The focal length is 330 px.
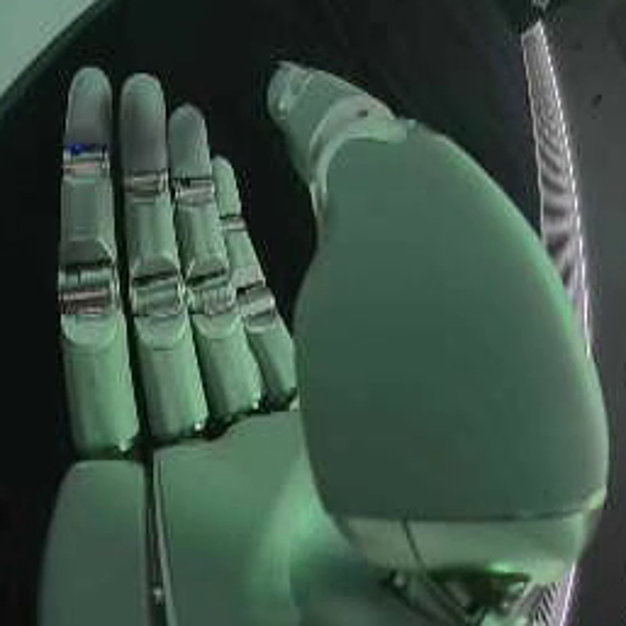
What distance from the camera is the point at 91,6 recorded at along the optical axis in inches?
6.54

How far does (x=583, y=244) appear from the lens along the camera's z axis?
1302 millimetres

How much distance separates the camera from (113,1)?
183mm

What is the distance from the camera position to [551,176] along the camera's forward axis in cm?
153.4

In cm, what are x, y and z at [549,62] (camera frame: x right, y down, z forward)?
(163.9, -127.3, 159.6)

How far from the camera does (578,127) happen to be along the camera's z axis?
4.542 ft

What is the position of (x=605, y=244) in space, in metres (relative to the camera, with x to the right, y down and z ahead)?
(1.394, -0.175, 1.193)

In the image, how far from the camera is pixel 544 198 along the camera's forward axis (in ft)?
5.119

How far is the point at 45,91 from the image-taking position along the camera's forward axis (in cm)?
16.3

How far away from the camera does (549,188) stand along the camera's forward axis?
1.541 m

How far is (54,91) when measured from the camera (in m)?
0.169

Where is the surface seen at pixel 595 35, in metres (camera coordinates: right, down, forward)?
(1.807, -1.269, 1.265)
